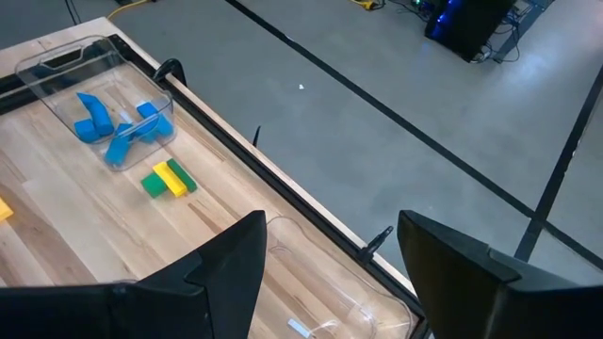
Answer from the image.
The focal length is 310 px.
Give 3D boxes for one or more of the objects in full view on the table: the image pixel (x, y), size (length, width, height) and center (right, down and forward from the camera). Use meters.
1. green block: [153, 184], [0.036, 0.031, 0.027], [-0.271, 0.033, 0.570] m
2. green block: [190, 185], [0.075, 0.017, 0.019], [-0.229, 0.013, 0.593] m

